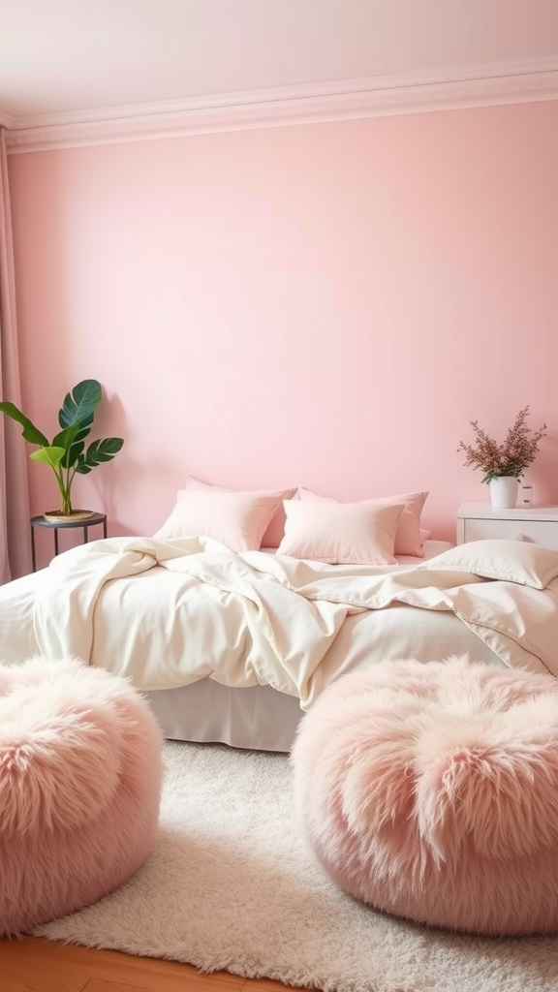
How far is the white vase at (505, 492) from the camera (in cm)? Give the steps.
Edges: (503, 476), (503, 509)
Real size: about 15.6 cm
Size in pixels = 509 - 476 = 33 px
Focal length: about 900 px
Depth = focal length * real size / size in pixels = 900 * 15.6 / 33 = 425.5 cm
